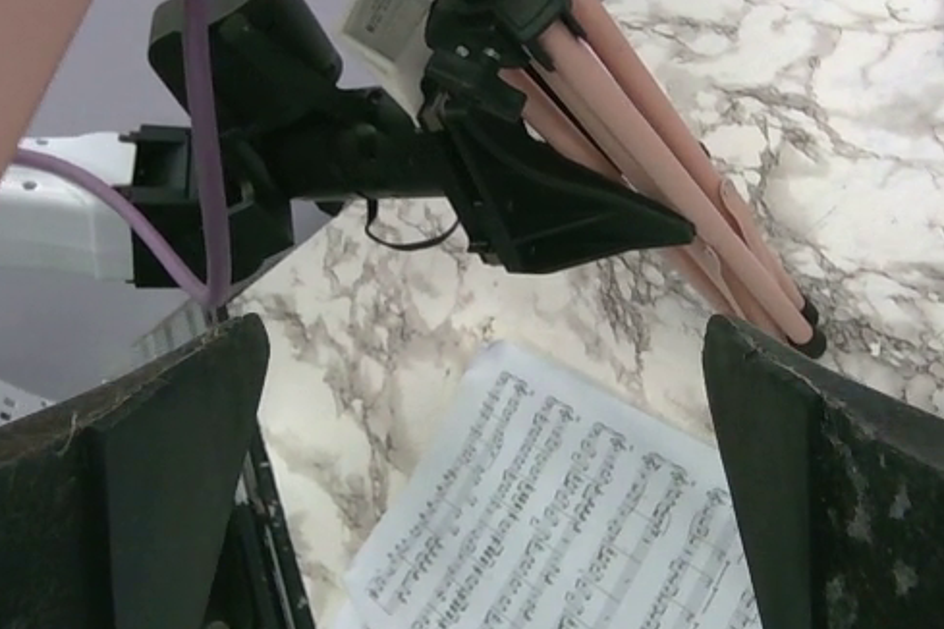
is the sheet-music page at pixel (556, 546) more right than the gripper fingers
Yes
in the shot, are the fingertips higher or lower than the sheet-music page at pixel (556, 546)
The fingertips are higher in the shot.
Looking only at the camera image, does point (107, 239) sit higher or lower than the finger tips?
In the camera image, point (107, 239) appears higher than the finger tips.
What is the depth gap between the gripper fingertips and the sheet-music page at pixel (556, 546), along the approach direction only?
I'd say 71 mm.
